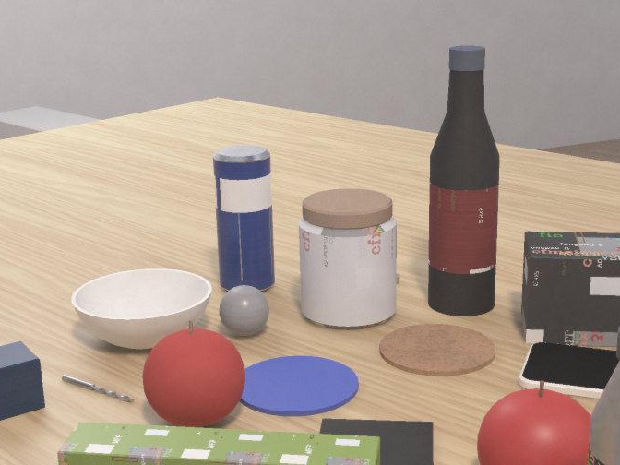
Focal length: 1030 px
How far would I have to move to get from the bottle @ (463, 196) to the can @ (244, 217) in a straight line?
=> About 8.0 inches.
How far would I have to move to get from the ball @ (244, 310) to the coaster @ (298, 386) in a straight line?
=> About 4.1 inches.
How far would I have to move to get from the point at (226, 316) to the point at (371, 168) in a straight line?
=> About 23.5 inches.
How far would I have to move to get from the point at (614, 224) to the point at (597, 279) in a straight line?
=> About 13.7 inches.
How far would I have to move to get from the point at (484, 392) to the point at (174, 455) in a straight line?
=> About 10.3 inches.
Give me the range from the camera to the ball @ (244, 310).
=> Maybe 33.5 inches.
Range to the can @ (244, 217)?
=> 36.9 inches, roughly.
